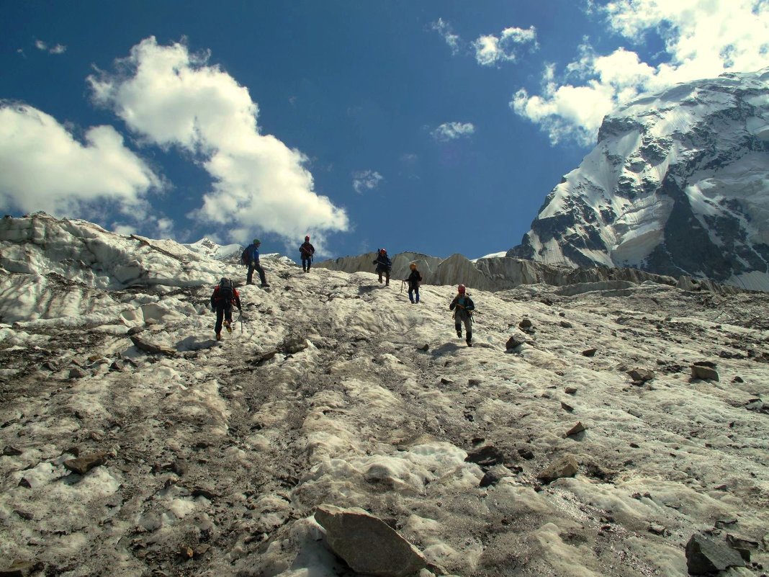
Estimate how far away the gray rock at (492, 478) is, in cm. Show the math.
Edge pixels: (481, 478), (501, 478)
True size ~ 29.5 cm
Size in the image = 501 - 481 = 20 px
Focal length ~ 490 px
Depth = focal length * true size / size in the image = 490 * 29.5 / 20 = 722.8 cm
